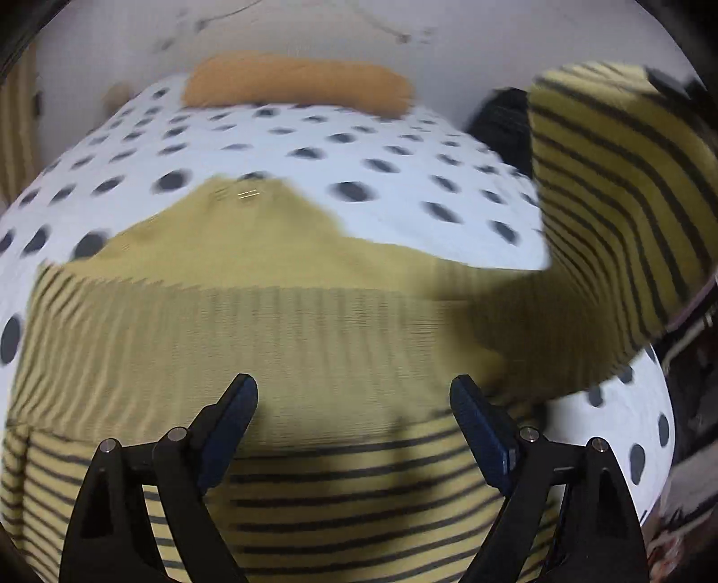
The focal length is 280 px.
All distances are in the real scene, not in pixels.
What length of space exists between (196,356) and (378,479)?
0.147 metres

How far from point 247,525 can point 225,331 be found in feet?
0.447

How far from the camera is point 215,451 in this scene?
0.069 metres

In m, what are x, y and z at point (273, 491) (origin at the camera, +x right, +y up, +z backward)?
(-0.046, -0.110, -0.128)

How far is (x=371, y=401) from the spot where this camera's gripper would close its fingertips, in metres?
0.060

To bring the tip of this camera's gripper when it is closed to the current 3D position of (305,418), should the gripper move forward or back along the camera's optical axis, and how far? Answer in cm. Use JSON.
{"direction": "forward", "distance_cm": 3.0}

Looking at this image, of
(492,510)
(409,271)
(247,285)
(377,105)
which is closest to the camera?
(492,510)

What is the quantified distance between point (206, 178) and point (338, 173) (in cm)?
20.9

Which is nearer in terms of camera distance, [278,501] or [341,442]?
[278,501]

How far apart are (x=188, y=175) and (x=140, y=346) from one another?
12.24 inches

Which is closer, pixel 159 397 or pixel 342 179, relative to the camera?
pixel 159 397

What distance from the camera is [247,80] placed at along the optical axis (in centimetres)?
65.5

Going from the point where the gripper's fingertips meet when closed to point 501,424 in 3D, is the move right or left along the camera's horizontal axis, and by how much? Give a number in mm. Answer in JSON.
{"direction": "right", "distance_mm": 49}

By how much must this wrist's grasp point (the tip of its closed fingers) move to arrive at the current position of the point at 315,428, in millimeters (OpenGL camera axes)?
(-23, -43, -27)

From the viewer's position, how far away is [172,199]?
11.86 inches

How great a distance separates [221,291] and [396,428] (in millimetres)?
173

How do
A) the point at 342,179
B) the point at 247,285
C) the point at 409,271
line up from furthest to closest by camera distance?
the point at 342,179, the point at 409,271, the point at 247,285

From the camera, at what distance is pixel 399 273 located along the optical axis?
26.4 centimetres

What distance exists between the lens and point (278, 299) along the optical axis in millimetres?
220

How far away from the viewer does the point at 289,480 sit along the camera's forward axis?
134 millimetres

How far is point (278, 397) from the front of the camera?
0.165 m

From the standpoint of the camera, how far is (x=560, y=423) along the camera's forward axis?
0.647ft

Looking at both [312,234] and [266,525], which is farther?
[312,234]

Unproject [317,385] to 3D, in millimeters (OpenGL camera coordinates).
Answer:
(-24, -56, -179)

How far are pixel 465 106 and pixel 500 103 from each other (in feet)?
1.146

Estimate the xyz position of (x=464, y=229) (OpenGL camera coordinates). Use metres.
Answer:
(0.163, 0.105, -0.374)

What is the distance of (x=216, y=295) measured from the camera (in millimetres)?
211
